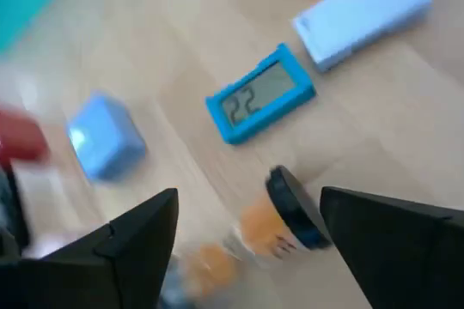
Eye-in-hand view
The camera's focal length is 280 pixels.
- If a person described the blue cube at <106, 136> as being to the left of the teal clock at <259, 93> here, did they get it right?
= yes
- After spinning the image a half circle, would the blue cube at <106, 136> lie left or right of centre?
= right
